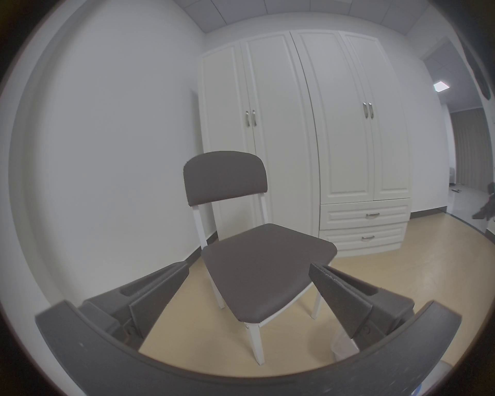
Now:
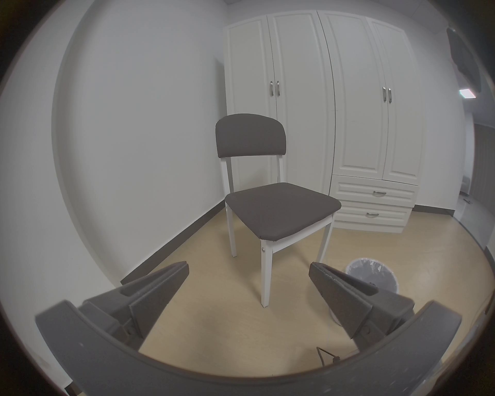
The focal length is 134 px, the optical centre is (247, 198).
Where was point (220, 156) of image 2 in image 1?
[191, 204]
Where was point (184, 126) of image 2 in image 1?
[158, 166]
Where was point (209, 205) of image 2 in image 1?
[192, 248]
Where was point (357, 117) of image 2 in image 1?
[340, 140]
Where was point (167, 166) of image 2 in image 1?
[139, 212]
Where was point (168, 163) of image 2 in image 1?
[141, 207]
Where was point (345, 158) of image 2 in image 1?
[332, 185]
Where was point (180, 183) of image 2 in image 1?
[156, 229]
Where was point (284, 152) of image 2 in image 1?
[265, 190]
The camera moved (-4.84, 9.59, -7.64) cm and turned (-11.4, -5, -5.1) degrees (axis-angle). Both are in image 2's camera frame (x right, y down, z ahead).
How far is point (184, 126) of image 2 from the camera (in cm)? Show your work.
In image 1: (158, 166)
Lens distortion: too large to triangulate
Depth by eye ≈ 84.6 cm
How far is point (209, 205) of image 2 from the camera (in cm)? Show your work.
In image 1: (192, 248)
Lens distortion: small
Without the rotation = (192, 248) rotated by (11.4, 5, 5.1) degrees = (205, 214)
Parallax in y = 214 - 205 = 9 px, too small to triangulate
Depth by eye ≈ 124.2 cm
